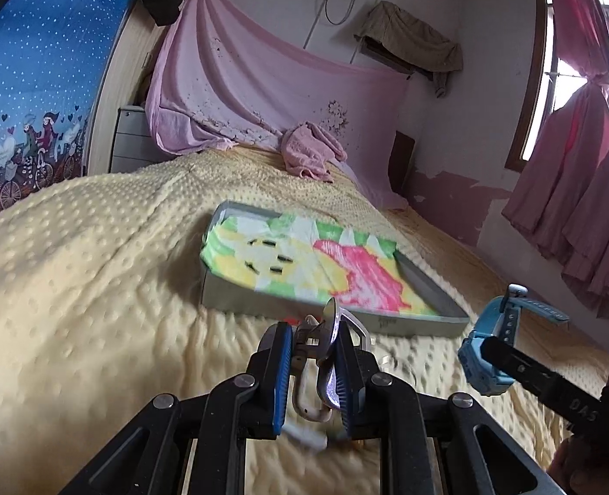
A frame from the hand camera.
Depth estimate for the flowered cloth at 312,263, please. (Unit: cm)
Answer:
I'd say 38.6 centimetres.
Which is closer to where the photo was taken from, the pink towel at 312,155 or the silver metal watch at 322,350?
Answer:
It looks like the silver metal watch is nearer.
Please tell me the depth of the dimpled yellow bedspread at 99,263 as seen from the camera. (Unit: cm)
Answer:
It's about 19.2 centimetres away.
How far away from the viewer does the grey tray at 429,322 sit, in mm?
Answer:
Looks like 279 millimetres.
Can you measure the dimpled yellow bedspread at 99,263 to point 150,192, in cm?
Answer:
Somewhere around 22.2 centimetres.
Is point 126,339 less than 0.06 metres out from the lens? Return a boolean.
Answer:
false
